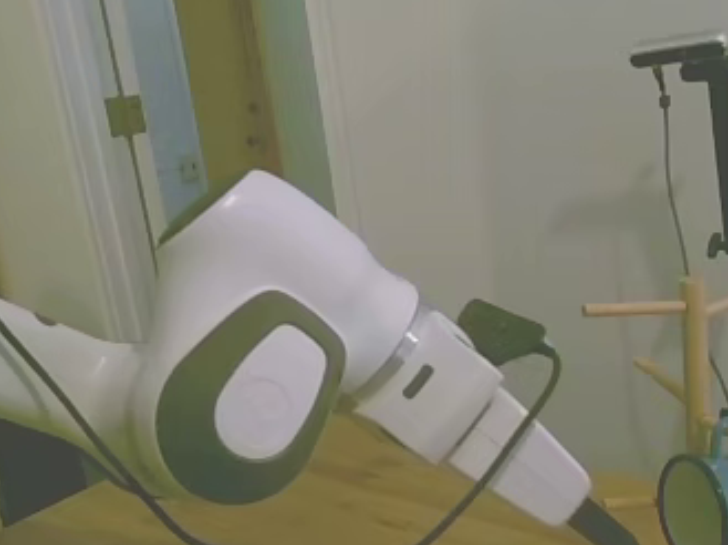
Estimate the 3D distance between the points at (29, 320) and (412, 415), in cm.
22.4
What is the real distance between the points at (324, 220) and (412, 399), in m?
0.110
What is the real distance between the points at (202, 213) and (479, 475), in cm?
19.9
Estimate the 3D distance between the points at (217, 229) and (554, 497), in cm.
22.9
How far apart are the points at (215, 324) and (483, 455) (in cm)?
15.5
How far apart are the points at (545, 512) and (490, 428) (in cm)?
5.6
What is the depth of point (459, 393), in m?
0.459
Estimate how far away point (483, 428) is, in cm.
46.5
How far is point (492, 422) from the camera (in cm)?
46.5
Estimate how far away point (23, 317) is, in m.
0.492
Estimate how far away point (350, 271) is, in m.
0.478
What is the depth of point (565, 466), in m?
0.470
